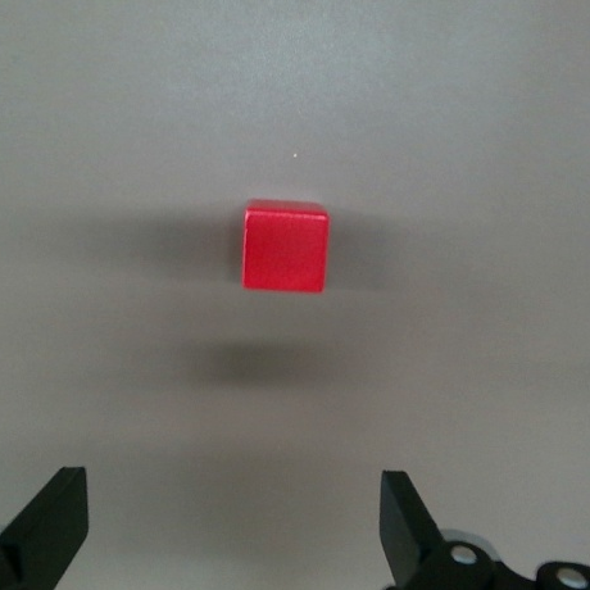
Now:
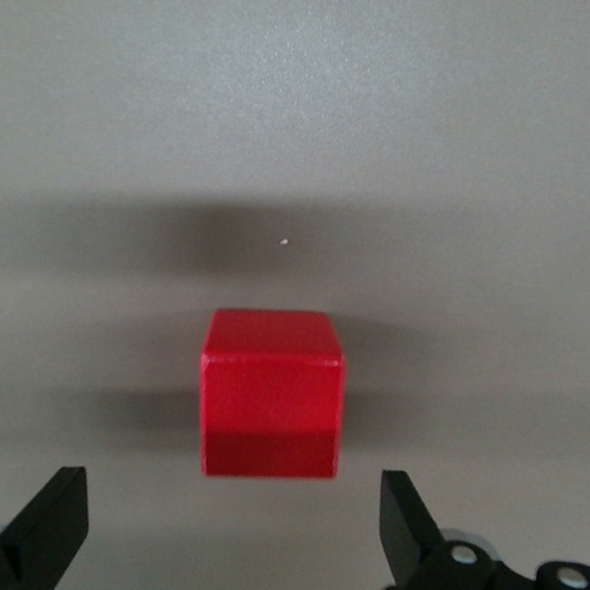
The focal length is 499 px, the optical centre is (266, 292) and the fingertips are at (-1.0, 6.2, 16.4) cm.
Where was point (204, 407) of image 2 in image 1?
[245, 243]
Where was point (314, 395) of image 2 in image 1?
[311, 238]
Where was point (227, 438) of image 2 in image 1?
[258, 262]
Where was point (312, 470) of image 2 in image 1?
[308, 284]
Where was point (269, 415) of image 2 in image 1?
[284, 250]
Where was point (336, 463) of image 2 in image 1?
[323, 280]
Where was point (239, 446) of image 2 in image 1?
[265, 268]
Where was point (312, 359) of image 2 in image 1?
[310, 216]
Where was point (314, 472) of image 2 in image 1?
[309, 287]
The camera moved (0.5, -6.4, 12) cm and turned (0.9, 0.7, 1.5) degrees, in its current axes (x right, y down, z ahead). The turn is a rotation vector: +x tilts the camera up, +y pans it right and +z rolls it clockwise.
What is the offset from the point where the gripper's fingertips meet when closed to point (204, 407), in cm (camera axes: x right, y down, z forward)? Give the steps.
In image 1: (245, 243)
Lens distortion: small
With the camera's turn undone = (245, 243) rotated by (-0.9, -0.7, -1.5) degrees = (238, 252)
Parallax in y = 252 - 407 = -155 px
Pixels from centre = 252 - 292 = -40 px
Depth = (focal length * move down - pixels from centre * move ahead) / parallax = (499 * (-6.4) - (-40) * 12) / (-155) = (-3193.6 - (-480)) / (-155) = -2713.6 / (-155) = 17.5 cm
Right of the camera = (x - centre x) * depth / focal length = (204 - 266) * 17.5 / 499 = -2.2 cm
Down from the camera = (y - centre y) * depth / focal length = (407 - 292) * 17.5 / 499 = 4.0 cm
Offset = (right, down, depth) - fingertips = (-2.2, 4.0, 17.5) - (-1.0, 6.2, 16.4) = (-1.2, -2.2, 1.1) cm
Between the fingers? no
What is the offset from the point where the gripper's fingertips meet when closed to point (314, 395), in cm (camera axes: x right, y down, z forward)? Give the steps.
In image 1: (311, 238)
Lens distortion: small
With the camera's turn undone = (311, 238) rotated by (-0.9, -0.7, -1.5) degrees = (303, 245)
Parallax in y = 245 - 395 = -150 px
Pixels from centre = 245 - 292 = -47 px
Depth = (focal length * move down - pixels from centre * move ahead) / parallax = (499 * (-6.4) - (-47) * 12) / (-150) = (-3193.6 - (-564)) / (-150) = -2629.6 / (-150) = 17.5 cm
Right of the camera = (x - centre x) * depth / focal length = (314 - 266) * 17.5 / 499 = 1.7 cm
Down from the camera = (y - centre y) * depth / focal length = (395 - 292) * 17.5 / 499 = 3.6 cm
Offset = (right, down, depth) - fingertips = (1.7, 3.6, 17.5) - (-1.0, 6.2, 16.4) = (2.7, -2.6, 1.1) cm
Between the fingers? no
